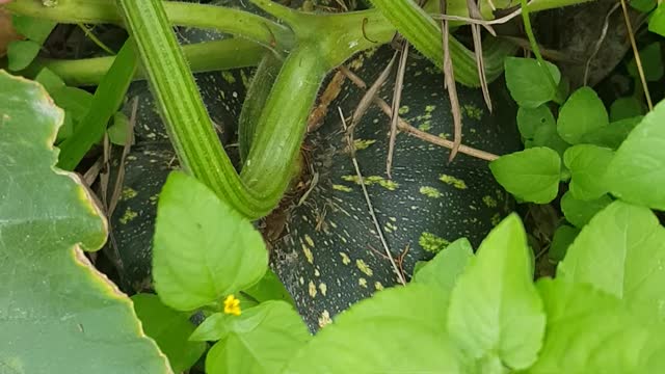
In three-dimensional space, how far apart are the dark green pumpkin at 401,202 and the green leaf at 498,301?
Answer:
288 mm
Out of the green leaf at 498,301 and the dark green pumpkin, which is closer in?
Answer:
the green leaf
